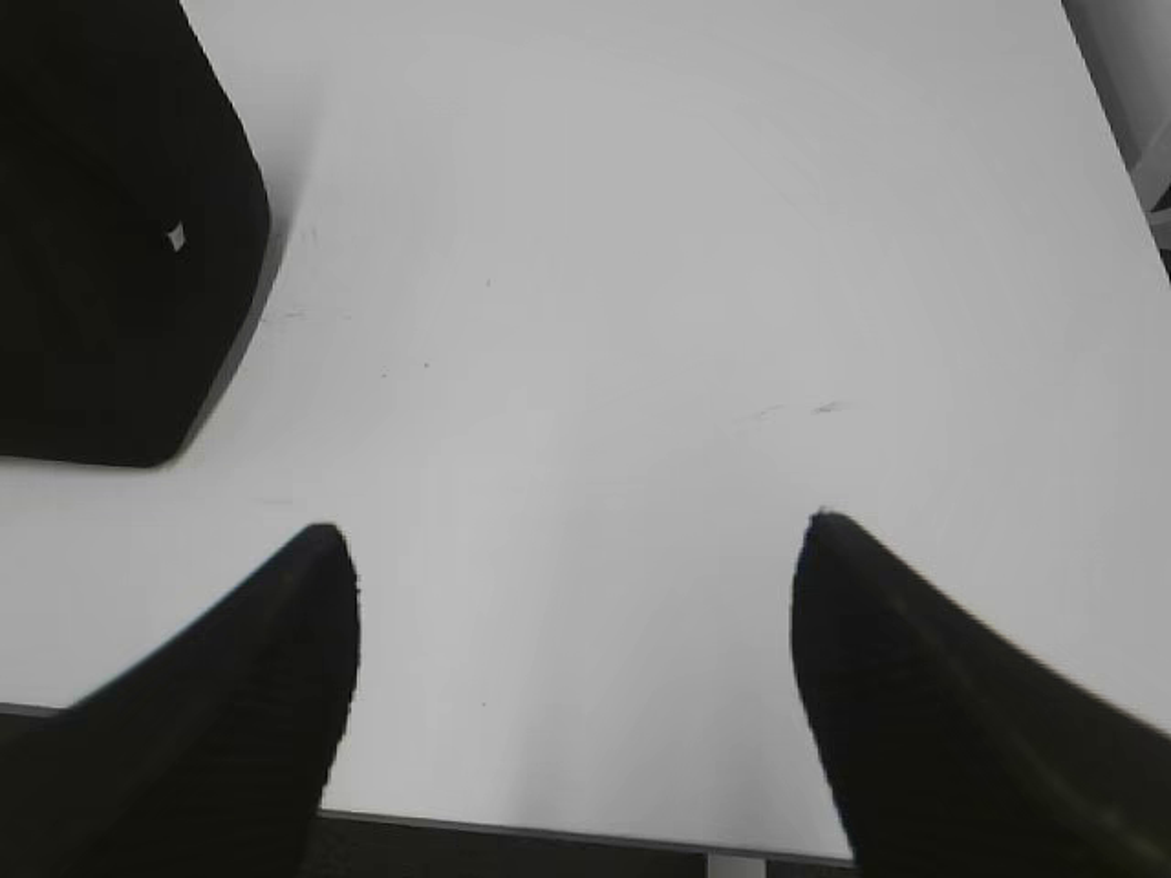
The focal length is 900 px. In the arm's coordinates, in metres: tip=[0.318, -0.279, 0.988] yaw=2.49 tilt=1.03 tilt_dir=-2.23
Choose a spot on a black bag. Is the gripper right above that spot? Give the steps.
Black bag: at (132, 187)
Where the gripper would land: (571, 850)
Error right in the image ≈ -0.167 m
Error up in the image ≈ 0.224 m
Image right, in the arm's axes = (cos(yaw), sin(yaw)) = (cos(2.49), sin(2.49)) = (-0.795, 0.606)
Image up, in the arm's axes = (-sin(yaw), cos(yaw)) = (-0.606, -0.795)
Move = error right × image right + error up × image up = -0.167 × (-0.795, 0.606) + 0.224 × (-0.606, -0.795) = (-0.003, -0.279) m
New position = tip + move = (0.318, -0.279) + (-0.003, -0.279) = (0.315, -0.558) m
Distance to move = √((-0.003)² + (-0.279)²) = 0.279 m
Lined up (within 0.02 m)? 0.279 ≥ 0.02, so no
